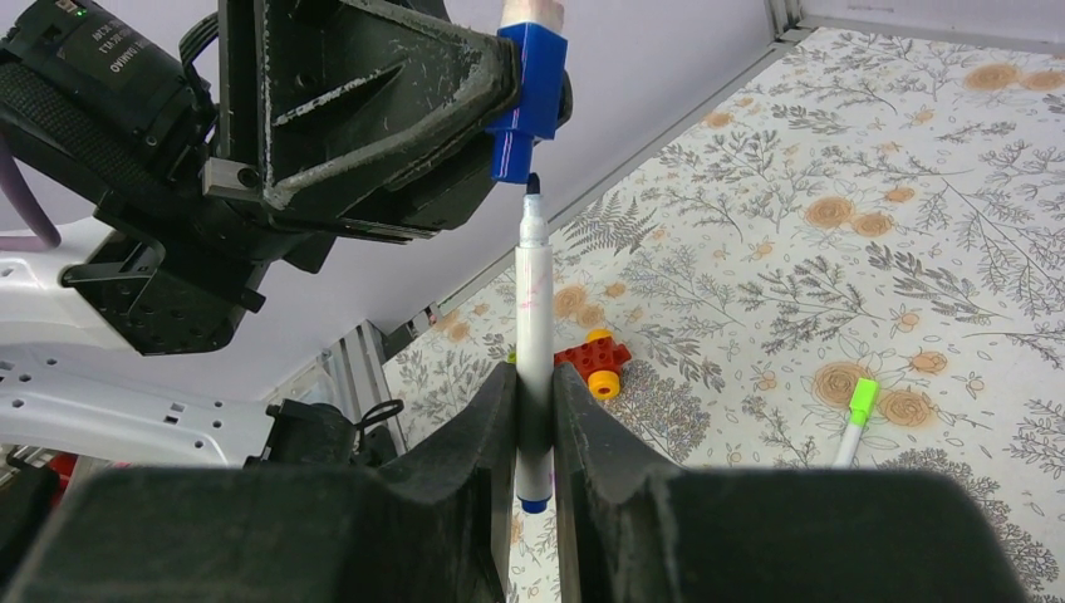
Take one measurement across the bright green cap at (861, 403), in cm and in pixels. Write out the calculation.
Physical size: about 3.2 cm
Edges: (855, 423), (870, 379)
Apparent size = sqrt((870 - 855)^2 + (423 - 379)^2) = 46 px
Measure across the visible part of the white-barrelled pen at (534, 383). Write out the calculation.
Physical size: about 8.4 cm
Edges: (534, 173), (534, 513)
Apparent size = 513 - 173 = 340 px
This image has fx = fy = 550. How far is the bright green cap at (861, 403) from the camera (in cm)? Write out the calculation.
Depth = focal length * physical size / apparent size = 550 * 3.2 / 46 = 38.3 cm
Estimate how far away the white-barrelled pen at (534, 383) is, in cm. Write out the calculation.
Depth = focal length * physical size / apparent size = 550 * 8.4 / 340 = 13.6 cm
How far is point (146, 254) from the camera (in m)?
0.258
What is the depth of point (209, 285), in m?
0.251
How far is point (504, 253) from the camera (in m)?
0.765
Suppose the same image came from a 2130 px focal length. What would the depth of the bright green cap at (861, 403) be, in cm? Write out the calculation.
Depth = focal length * physical size / apparent size = 2130 * 3.2 / 46 = 148.2 cm
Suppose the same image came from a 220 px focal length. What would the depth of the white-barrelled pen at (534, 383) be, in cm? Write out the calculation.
Depth = focal length * physical size / apparent size = 220 * 8.4 / 340 = 5.4 cm
